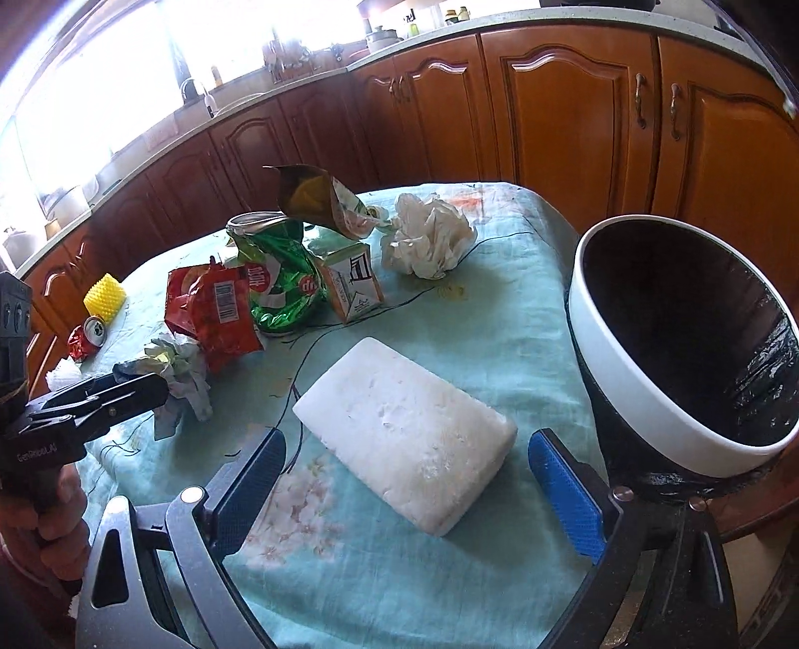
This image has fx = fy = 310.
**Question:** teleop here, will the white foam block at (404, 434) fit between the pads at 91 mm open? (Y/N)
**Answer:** Y

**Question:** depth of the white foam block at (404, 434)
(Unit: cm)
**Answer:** 10.1 cm

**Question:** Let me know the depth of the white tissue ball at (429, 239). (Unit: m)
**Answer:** 0.188 m

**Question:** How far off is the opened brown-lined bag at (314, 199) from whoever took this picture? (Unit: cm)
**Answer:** 16.3 cm

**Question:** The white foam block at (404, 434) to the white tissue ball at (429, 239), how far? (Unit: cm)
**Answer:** 13.1 cm

